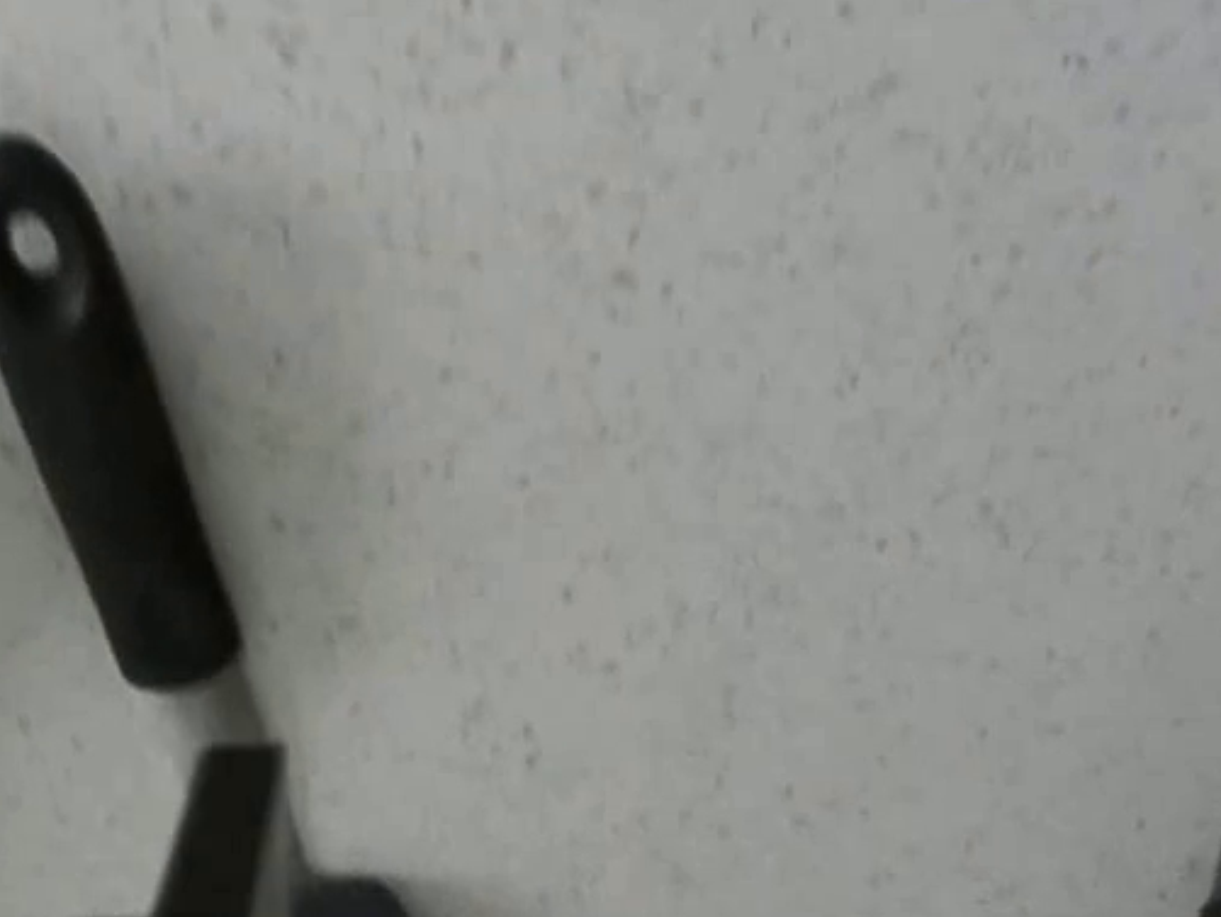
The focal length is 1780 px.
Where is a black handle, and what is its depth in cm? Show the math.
Pixel: (44, 271)
Endpoints: (26, 434), (157, 390)
Span in the image = √((157 − 26)² + (434 − 390)²) = 138 px
Real span ≈ 2.7 cm
Depth = focal length × real span ÷ span in the image = 1780 × 2.7 ÷ 138 = 34.8 cm
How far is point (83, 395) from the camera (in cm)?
34.9
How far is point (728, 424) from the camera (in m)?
0.396
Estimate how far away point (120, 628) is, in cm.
37.8
